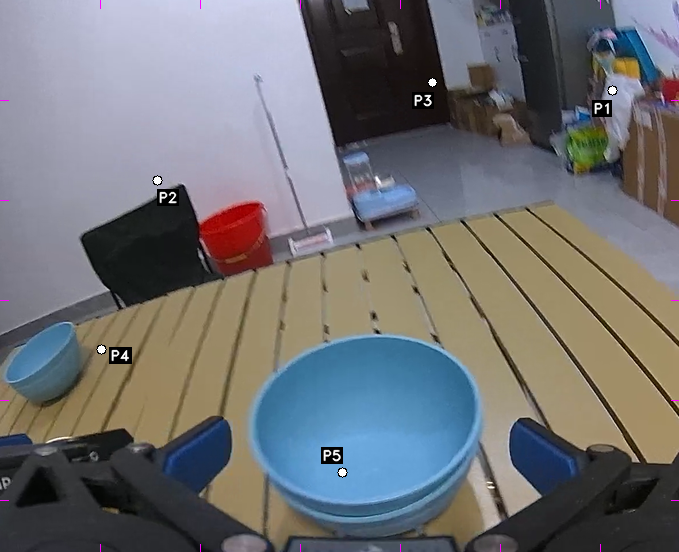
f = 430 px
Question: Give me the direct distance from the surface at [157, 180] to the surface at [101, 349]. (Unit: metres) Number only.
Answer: 1.45

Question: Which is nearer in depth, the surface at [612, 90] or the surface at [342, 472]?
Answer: surface at [342, 472]

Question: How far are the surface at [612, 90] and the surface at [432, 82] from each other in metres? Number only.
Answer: 2.51

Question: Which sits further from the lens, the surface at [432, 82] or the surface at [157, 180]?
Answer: surface at [432, 82]

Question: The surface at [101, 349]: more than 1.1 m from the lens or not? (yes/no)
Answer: No

